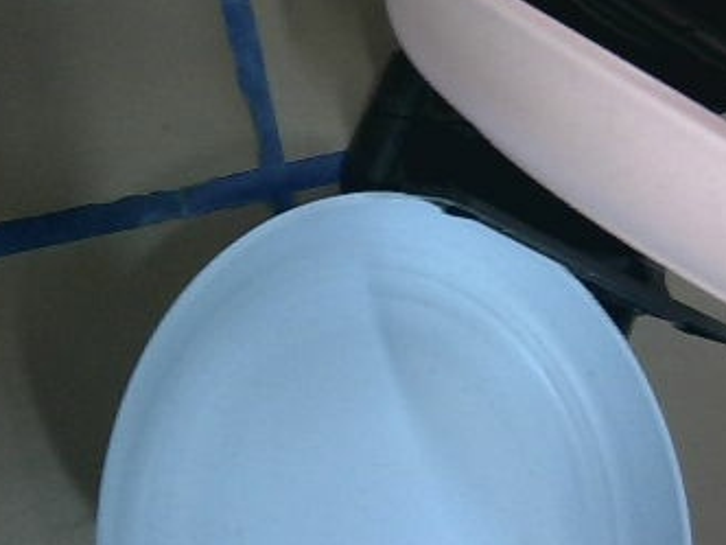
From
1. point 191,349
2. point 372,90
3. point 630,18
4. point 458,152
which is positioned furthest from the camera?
point 372,90

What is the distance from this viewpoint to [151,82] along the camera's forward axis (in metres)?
0.312

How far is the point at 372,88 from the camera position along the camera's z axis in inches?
13.29

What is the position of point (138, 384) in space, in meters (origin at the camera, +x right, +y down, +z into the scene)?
(-0.056, 0.028, 0.253)

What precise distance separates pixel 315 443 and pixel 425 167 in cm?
9.1

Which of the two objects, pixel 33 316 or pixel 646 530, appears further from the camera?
pixel 646 530

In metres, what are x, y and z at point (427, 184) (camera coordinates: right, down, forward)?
(0.020, -0.027, 0.312)

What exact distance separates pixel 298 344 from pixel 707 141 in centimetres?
14.9

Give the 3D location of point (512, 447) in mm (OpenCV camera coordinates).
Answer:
(48, 57, 333)

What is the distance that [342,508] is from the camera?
30.9 centimetres

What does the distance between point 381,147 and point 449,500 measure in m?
0.114

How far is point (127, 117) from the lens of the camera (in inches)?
12.19

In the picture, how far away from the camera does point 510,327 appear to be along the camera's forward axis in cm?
33.1

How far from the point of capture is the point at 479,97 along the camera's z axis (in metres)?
0.217

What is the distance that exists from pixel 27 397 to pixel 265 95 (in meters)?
0.120

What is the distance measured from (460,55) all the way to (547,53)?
0.026 metres

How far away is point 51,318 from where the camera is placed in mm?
305

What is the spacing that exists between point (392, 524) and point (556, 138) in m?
0.157

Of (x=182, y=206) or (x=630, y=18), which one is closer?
(x=630, y=18)

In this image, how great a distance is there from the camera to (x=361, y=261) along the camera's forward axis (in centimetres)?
30.7

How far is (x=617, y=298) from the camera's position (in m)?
0.338

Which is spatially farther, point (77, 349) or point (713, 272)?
point (77, 349)

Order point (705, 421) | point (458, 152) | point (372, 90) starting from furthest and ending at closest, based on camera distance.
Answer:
point (705, 421) → point (372, 90) → point (458, 152)
